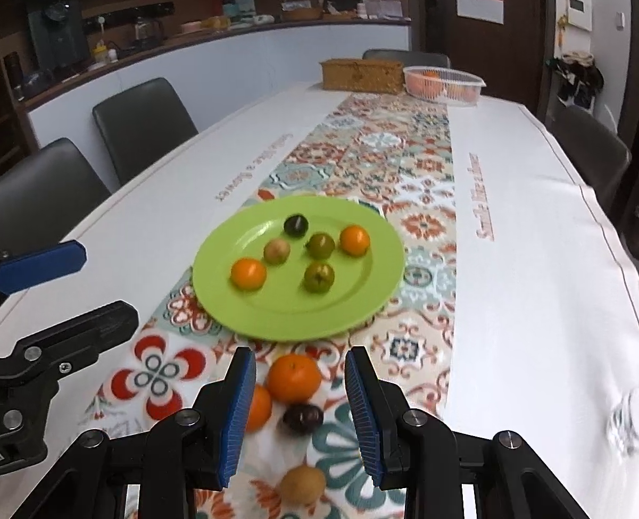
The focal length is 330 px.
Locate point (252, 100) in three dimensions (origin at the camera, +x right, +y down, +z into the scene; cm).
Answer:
(-37.8, -93.0, 172.4)

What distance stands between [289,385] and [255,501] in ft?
0.29

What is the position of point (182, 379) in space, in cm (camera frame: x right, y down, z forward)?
(-11.6, 10.3, 25.0)

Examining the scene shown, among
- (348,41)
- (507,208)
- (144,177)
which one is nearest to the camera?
(507,208)

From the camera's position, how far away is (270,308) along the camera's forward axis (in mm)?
298

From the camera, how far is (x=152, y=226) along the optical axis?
1.420 ft

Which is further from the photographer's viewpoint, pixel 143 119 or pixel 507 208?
pixel 143 119

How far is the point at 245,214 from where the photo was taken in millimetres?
394

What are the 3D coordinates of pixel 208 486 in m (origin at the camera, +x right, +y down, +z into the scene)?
(-0.025, 0.054, 0.061)

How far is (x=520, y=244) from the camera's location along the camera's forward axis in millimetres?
356

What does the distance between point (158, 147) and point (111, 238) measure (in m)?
0.74

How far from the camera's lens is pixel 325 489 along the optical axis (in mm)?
181

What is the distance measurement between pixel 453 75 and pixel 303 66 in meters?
1.17

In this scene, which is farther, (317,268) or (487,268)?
(487,268)

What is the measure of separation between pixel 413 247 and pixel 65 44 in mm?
1548

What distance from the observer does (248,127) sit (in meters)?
0.72

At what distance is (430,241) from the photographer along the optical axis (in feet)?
1.20

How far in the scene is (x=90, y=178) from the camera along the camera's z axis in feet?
2.44

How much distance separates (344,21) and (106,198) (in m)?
1.62

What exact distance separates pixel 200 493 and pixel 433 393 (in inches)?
7.47

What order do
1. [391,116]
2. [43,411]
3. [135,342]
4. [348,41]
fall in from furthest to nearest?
[348,41] > [391,116] > [135,342] > [43,411]

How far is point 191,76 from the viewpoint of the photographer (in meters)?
1.22

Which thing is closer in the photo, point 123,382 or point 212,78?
point 123,382
